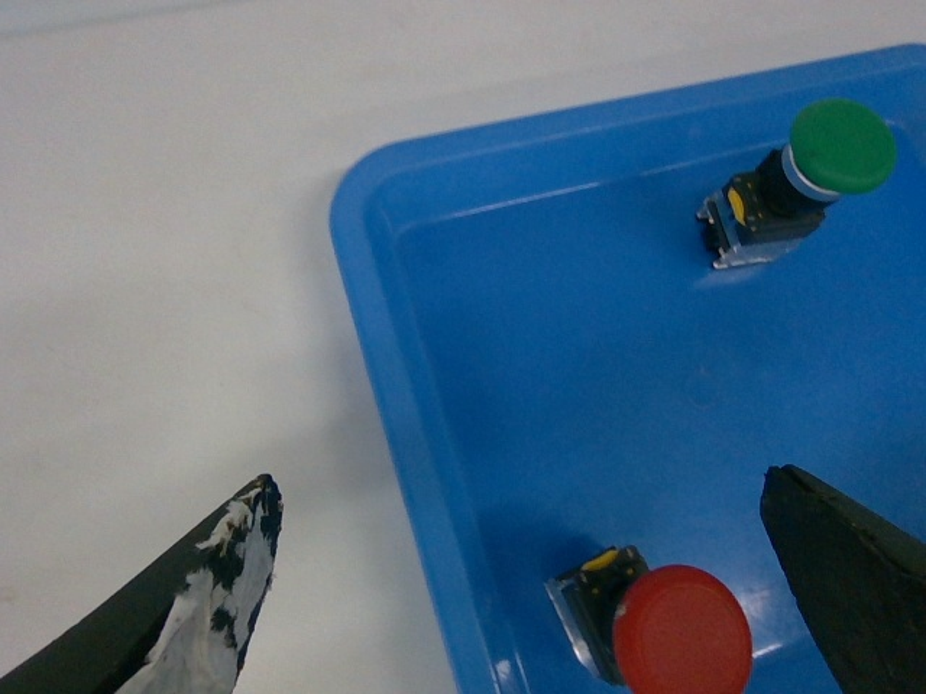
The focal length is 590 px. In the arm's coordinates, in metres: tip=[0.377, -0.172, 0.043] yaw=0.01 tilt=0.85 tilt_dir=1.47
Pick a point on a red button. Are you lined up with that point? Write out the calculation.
Red button: at (682, 631)
Where the gripper would land if it went straight down: (463, 524)
Error right in the image ≈ 0.053 m
Error up in the image ≈ -0.032 m
Image right, in the arm's axes = (cos(yaw), sin(yaw)) = (cos(0.01), sin(0.01)) = (1.000, 0.010)
Image up, in the arm's axes = (-sin(yaw), cos(yaw)) = (-0.010, 1.000)
Move = error right × image right + error up × image up = 0.053 × (1.000, 0.010) + (-0.032) × (-0.010, 1.000) = (0.053, -0.031) m
New position = tip + move = (0.377, -0.172) + (0.053, -0.031) = (0.430, -0.203) m
Length of the move = √(0.053² + (-0.031)²) = 0.061 m
Lined up (within 0.02 m)? 0.061 ≥ 0.02, so no
